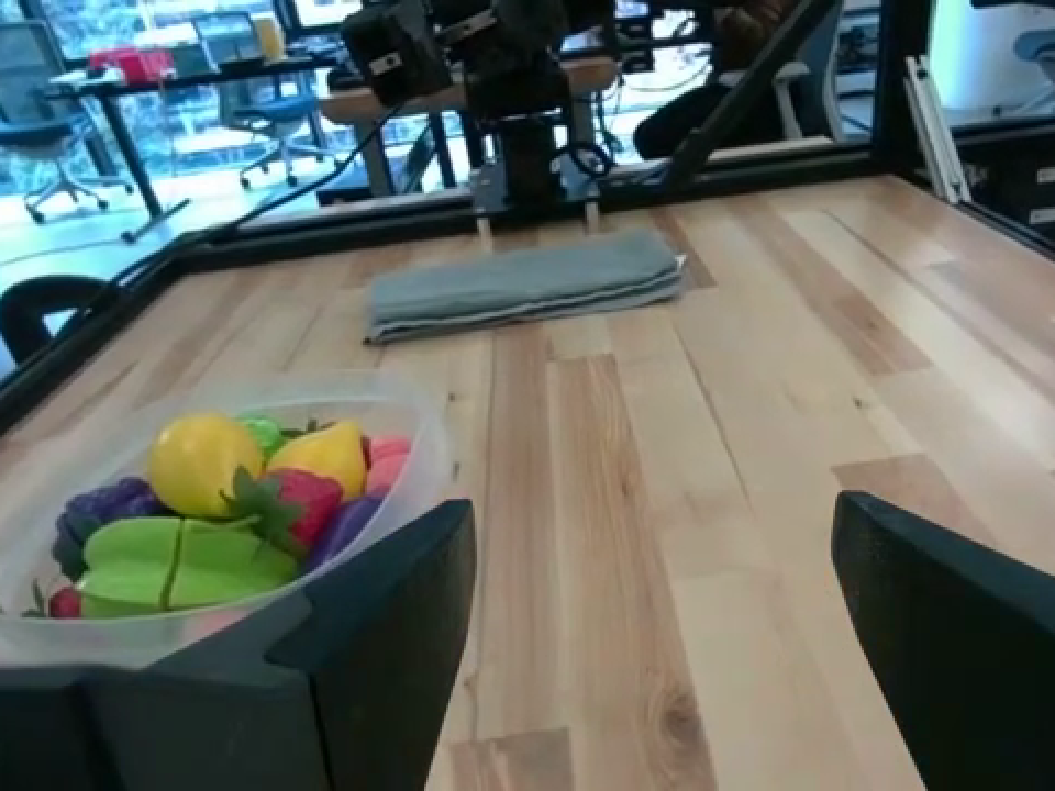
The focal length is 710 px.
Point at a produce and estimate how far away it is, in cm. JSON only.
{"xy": [205, 449], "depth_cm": 28.6}
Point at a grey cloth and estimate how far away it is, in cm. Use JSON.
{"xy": [609, 273], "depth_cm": 54.2}
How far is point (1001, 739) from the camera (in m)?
0.070
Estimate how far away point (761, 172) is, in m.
0.714
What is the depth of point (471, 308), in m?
0.519
